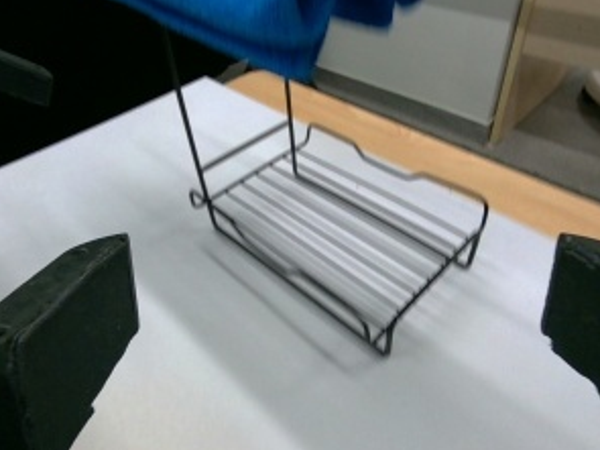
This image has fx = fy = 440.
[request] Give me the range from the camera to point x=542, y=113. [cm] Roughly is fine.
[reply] 165 centimeters.
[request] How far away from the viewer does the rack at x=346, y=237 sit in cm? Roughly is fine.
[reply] 39 centimeters.
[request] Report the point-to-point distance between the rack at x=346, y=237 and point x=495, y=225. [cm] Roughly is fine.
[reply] 13 centimeters.
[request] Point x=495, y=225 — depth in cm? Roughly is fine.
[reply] 39 centimeters.
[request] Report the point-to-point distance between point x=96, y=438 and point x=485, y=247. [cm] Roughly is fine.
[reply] 32 centimeters.
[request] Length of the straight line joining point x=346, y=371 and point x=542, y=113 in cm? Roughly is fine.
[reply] 170 centimeters.
